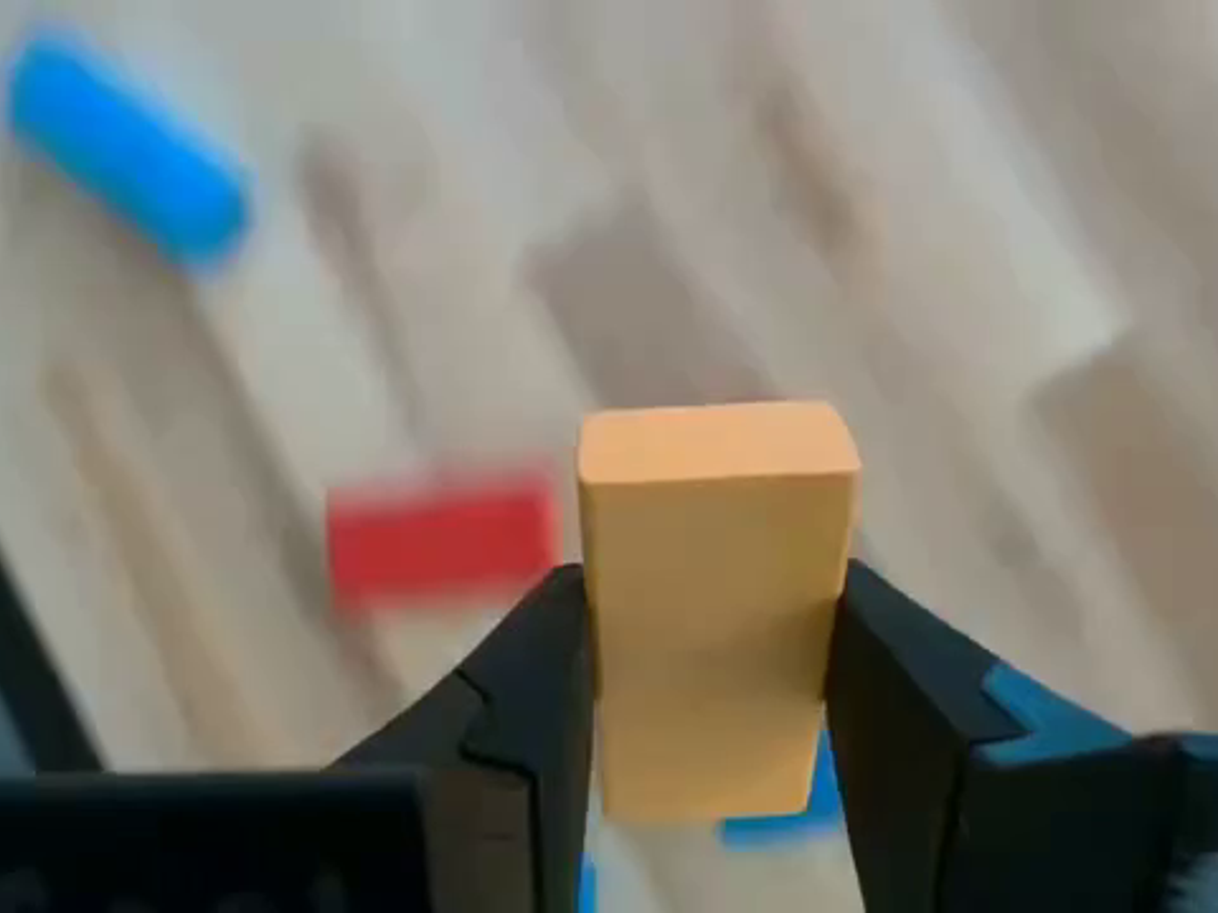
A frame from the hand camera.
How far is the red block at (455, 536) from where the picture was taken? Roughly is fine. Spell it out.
nine inches
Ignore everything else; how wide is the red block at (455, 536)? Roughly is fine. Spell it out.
one inch
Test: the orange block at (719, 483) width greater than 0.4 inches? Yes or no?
yes
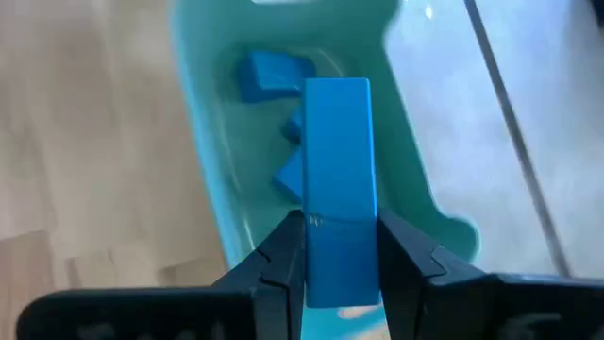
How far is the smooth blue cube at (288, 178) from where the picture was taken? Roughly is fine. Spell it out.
nine inches
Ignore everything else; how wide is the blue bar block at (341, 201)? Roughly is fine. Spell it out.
one inch
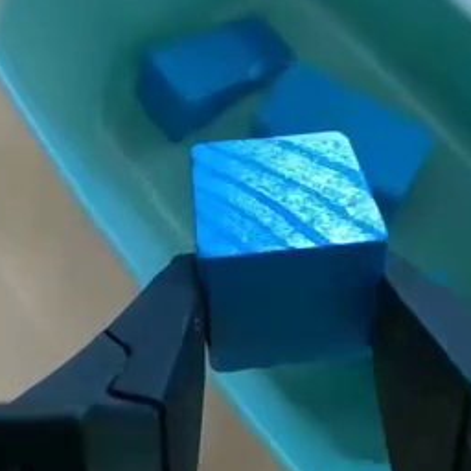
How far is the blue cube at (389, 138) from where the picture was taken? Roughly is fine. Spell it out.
eight inches
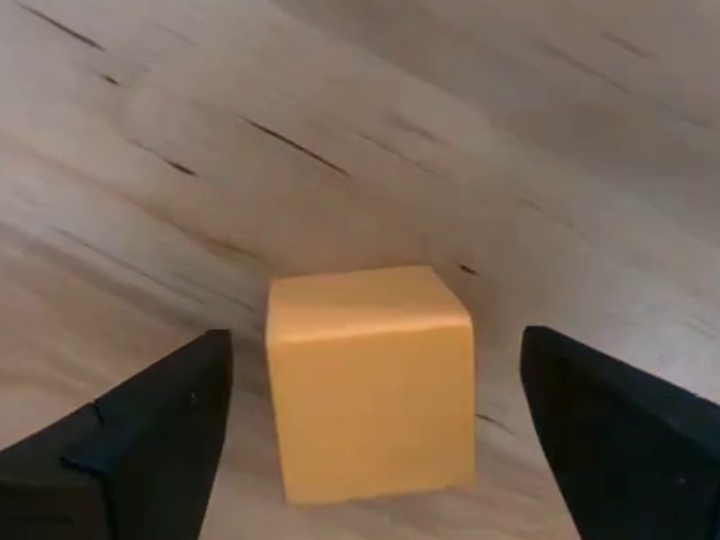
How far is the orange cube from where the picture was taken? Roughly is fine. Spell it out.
three inches
